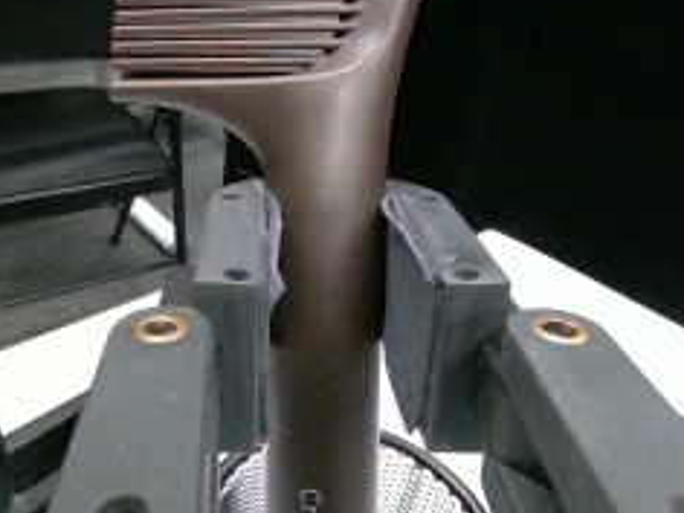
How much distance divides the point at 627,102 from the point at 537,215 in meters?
0.253

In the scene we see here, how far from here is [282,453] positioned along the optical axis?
0.356ft

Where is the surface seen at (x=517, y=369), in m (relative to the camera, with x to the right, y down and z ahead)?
(0.020, 0.013, 0.074)

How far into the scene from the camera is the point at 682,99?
3.113ft

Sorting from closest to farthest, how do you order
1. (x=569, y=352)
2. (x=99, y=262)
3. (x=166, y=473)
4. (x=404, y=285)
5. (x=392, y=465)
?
(x=166, y=473) → (x=569, y=352) → (x=404, y=285) → (x=392, y=465) → (x=99, y=262)

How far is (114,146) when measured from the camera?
41.22 inches

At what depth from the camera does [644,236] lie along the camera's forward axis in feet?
3.432

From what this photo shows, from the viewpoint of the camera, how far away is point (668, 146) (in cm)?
98.3

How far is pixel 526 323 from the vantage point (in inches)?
3.07

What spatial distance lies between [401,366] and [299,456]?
26 mm

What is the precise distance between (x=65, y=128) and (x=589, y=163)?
0.905m

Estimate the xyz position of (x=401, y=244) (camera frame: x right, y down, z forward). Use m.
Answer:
(0.009, -0.002, 0.095)

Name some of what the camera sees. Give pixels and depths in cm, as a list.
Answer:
- comb (328, 218): 10.0 cm

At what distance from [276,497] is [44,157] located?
3.307 ft

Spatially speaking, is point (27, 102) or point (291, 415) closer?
point (291, 415)

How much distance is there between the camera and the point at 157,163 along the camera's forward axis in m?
1.029

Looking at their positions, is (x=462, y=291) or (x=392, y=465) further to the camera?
(x=392, y=465)

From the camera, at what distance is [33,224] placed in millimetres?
1499
